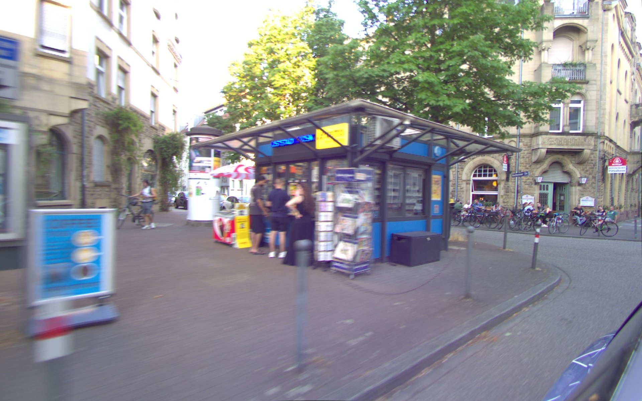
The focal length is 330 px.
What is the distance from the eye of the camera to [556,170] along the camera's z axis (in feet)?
67.0

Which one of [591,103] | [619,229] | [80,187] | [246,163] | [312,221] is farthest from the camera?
[591,103]

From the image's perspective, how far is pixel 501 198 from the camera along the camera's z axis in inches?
832

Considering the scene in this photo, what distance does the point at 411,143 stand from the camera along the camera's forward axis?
24.7ft

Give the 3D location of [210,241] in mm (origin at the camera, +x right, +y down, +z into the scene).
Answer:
(-2933, 1184, 9160)

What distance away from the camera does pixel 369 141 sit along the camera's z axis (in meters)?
6.15

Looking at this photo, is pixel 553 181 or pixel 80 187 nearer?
pixel 80 187

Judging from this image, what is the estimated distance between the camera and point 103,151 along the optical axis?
15653mm

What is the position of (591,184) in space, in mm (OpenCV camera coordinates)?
(16499, -691, 19962)

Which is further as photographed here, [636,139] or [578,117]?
[636,139]

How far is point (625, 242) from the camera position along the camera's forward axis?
12377 millimetres

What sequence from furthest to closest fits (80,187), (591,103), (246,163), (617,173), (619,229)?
(617,173), (591,103), (619,229), (80,187), (246,163)

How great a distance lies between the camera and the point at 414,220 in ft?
25.1

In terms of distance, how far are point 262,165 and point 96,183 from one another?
9899 millimetres

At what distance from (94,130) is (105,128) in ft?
3.26

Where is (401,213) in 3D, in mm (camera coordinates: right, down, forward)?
(1910, 357, 7481)

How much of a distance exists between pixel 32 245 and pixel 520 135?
23.3m

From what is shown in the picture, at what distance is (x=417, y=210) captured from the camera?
362 inches

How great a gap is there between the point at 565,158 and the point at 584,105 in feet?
9.91

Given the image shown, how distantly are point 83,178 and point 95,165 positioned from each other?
5.71 feet

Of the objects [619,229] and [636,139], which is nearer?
[619,229]

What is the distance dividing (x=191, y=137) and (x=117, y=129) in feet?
16.5

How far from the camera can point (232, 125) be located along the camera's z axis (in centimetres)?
1929
